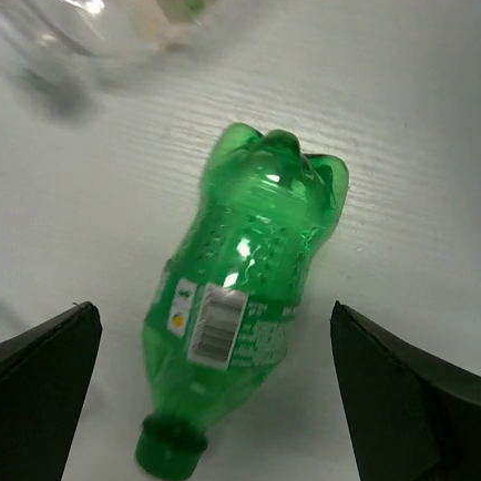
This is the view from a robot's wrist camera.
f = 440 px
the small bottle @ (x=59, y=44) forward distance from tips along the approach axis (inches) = 5.9
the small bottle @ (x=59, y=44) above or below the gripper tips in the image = above
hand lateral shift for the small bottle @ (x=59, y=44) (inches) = left 3.4
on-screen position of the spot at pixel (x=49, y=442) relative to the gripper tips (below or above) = below
